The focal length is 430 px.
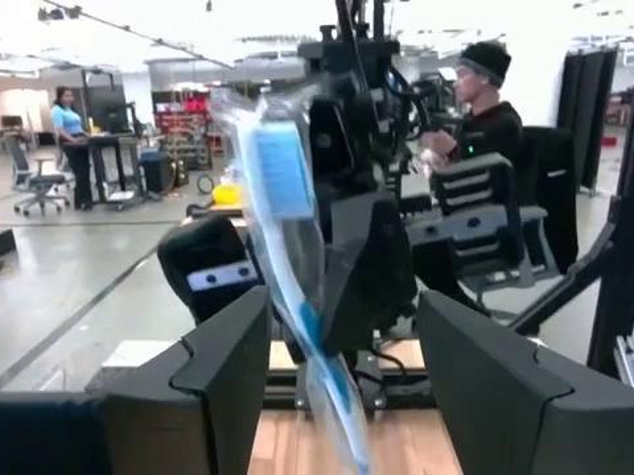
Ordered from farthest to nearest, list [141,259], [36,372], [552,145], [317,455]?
[141,259], [36,372], [552,145], [317,455]

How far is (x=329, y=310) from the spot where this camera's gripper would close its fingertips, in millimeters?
50

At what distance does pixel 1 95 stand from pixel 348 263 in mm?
6349

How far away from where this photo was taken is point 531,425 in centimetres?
6.1

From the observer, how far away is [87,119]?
207.76 inches

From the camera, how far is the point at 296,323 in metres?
0.146

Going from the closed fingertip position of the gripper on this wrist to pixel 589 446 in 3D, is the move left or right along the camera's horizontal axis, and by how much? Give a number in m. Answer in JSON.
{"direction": "right", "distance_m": 0.025}

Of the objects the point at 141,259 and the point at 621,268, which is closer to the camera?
the point at 621,268

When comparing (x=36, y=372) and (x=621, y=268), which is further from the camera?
(x=36, y=372)

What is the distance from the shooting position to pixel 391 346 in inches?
29.93

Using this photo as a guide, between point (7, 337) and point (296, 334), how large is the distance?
3.184m

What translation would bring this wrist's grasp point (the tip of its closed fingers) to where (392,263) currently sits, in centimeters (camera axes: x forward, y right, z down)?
(8.9, 2.7, -0.8)

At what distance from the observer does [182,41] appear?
16.596ft

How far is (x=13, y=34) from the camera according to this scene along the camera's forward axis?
15.479 feet

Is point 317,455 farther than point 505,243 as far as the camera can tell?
Yes

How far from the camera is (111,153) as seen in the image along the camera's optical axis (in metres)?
5.676

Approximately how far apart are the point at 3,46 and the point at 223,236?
610.0 centimetres

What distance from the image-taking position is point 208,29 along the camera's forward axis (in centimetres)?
503.6

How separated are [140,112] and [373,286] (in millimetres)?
5970

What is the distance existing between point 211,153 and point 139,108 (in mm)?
1058

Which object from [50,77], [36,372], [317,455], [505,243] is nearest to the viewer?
[505,243]

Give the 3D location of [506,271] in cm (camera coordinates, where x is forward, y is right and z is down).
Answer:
(22.3, 9.8, 1.7)

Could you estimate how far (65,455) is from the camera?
3.5cm

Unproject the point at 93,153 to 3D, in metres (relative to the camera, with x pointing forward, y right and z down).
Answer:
(5.328, -2.832, -1.062)

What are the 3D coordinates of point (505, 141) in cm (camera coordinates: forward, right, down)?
(175.7, 76.6, -39.1)

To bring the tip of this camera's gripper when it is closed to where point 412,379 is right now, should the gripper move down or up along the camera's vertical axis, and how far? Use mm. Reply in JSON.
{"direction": "down", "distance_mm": 195}

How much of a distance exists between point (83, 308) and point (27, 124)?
3.444m
